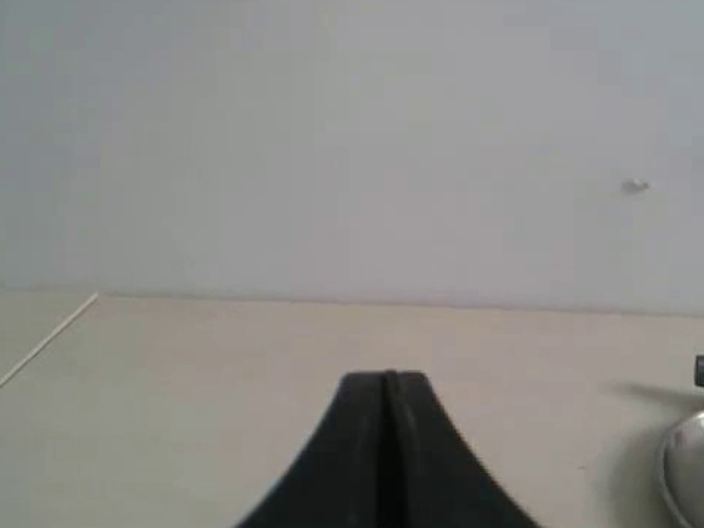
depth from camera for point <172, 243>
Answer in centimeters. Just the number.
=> 73.6
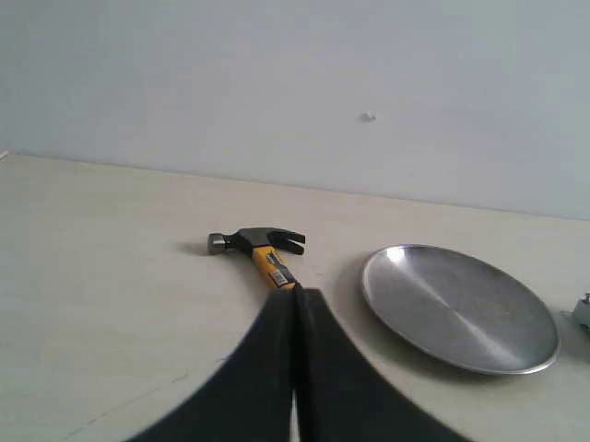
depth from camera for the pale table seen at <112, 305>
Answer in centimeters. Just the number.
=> 41.7
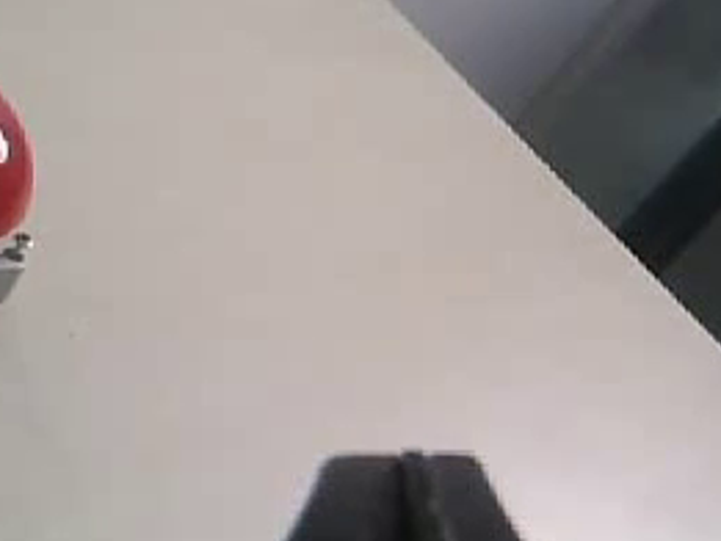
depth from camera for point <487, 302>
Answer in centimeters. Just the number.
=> 81.2
